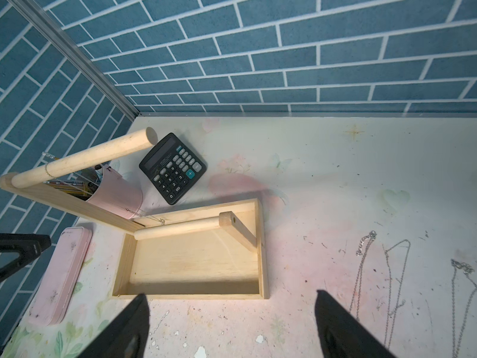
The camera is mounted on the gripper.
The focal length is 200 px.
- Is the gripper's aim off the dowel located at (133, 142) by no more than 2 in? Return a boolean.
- false
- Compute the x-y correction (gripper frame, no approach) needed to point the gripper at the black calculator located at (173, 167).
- Move 5.3 in to the left and 3.7 in down.
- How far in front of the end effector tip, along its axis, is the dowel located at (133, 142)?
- 5.2 in or so.
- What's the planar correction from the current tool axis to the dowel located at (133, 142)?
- In gripper coordinates, pointing the fingers straight at the dowel located at (133, 142) calls for a shift of 3.7 in to the left and 1.4 in up.
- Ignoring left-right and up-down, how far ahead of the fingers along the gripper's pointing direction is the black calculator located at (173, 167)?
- Around 15.5 in forward.
